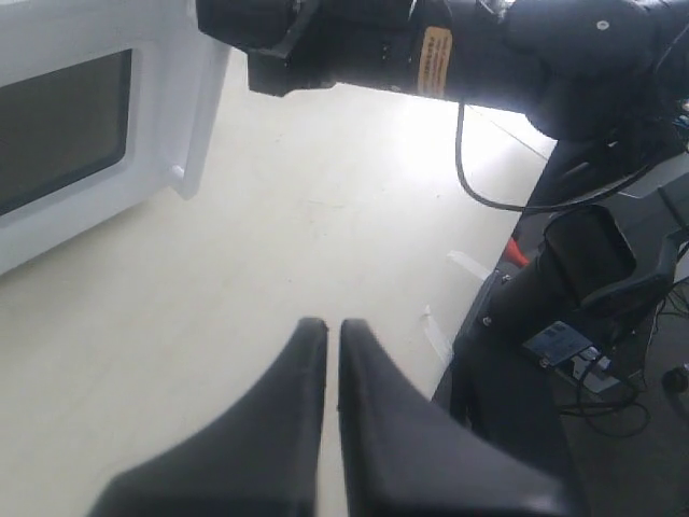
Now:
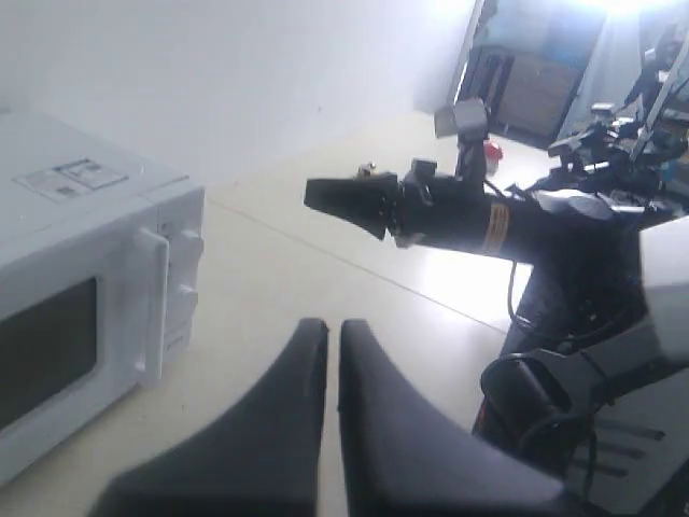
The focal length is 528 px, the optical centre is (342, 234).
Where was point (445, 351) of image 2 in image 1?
[481, 173]
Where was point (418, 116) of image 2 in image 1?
out of view
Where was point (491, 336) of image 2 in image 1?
[531, 162]
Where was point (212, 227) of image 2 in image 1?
out of view
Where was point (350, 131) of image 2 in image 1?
out of view
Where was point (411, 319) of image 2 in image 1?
[449, 131]
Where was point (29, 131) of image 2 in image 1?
out of view
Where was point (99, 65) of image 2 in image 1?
out of view
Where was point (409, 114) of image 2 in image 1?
out of view
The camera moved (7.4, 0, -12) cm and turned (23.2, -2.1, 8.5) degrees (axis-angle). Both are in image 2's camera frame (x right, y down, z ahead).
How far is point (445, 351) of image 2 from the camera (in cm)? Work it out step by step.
Match in image 1: (481, 173)
Lens distortion: small
With the camera's turn undone = (481, 173) rotated by (-23.2, 2.1, -8.5) degrees = (512, 368)
Shift in x = 512 − 445 = 67 px
Pixels from centre = 512 − 342 = 170 px
Depth = (focal length × move right − pixels from centre × move ahead) / shift = (528 × 7.4 − 170 × (-12)) / 67 = (3907.2 − (-2040)) / 67 = 5947.2 / 67 = 88.8 cm
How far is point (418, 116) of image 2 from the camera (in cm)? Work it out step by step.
Match in image 1: out of view, so can't triangulate
Depth ≈ 207.9 cm
